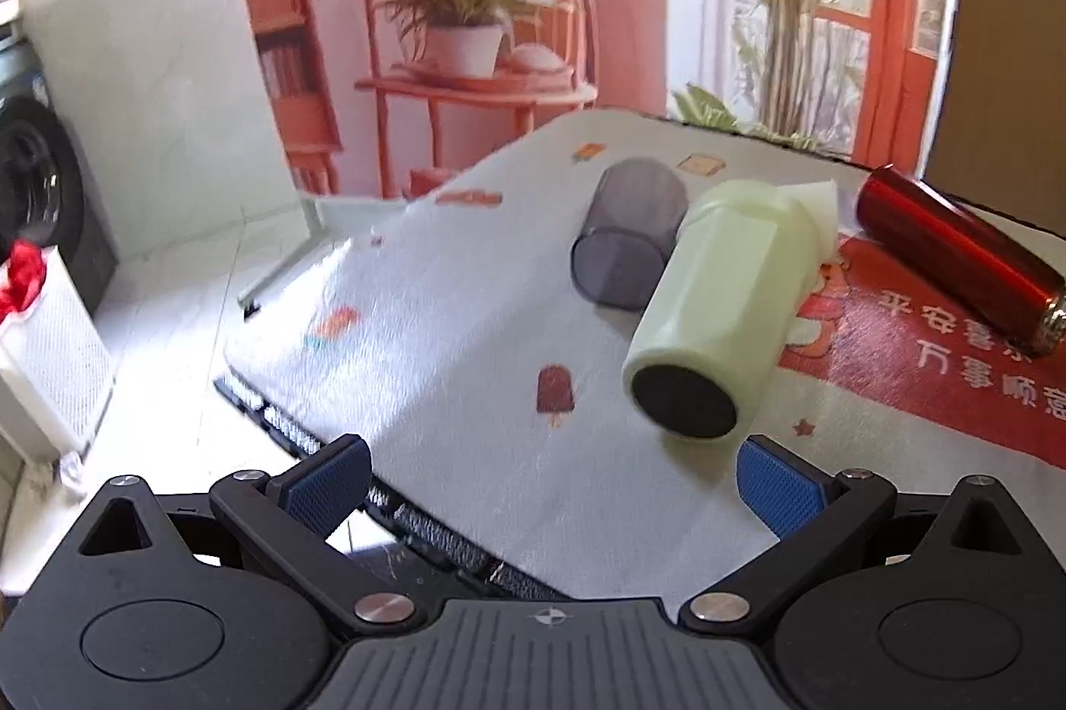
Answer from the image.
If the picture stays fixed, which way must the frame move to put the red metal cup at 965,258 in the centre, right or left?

Right

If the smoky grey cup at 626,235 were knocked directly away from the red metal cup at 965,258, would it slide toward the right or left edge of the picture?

Left

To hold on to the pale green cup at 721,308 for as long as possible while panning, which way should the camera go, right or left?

Right

